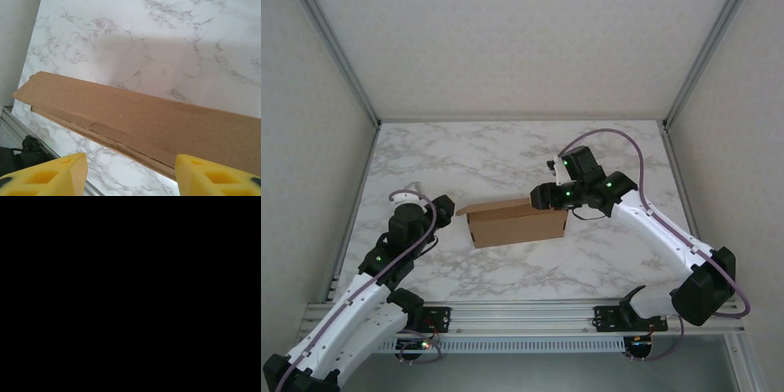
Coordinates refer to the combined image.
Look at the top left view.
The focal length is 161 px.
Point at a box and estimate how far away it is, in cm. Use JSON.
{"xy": [134, 123], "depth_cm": 15.3}
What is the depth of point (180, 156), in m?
0.09
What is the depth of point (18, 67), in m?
0.61
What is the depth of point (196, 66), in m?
0.27
